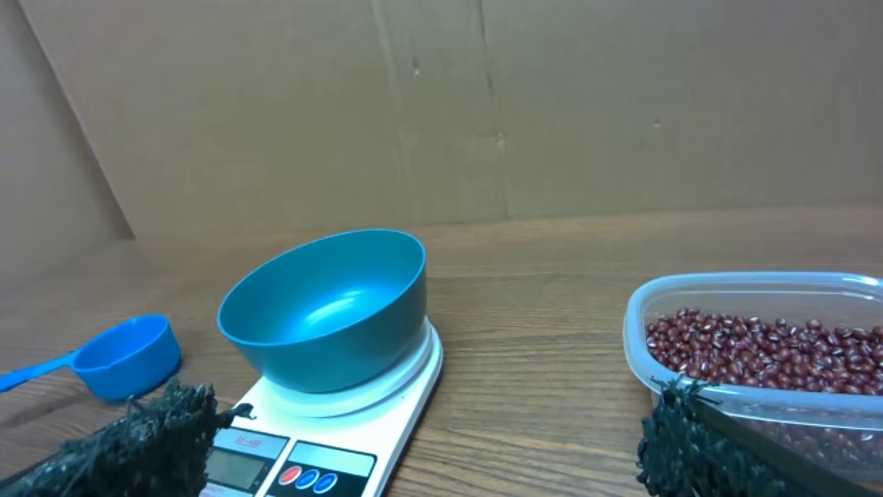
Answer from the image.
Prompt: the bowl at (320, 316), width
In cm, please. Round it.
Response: Approximately 13 cm

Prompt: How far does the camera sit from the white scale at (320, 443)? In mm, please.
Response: Approximately 309 mm

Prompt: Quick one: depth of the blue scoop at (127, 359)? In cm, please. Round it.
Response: Approximately 41 cm

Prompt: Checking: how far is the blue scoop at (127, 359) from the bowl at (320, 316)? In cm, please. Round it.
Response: Approximately 18 cm

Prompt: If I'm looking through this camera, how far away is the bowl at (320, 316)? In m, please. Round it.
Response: Approximately 0.42 m

